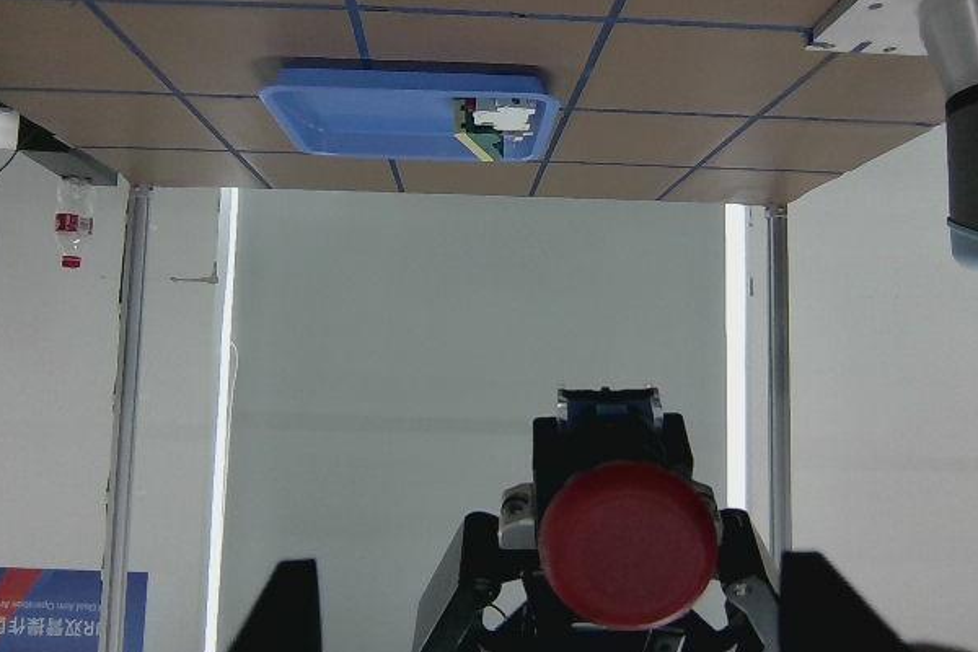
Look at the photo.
- Identify whether the red cap located at column 628, row 535 is left or right of the gripper in the image.
(A) left
(B) right
- (B)
- fingertips to the red cap located at column 628, row 535, forward component along the tool axis only?
- 2.5 centimetres.
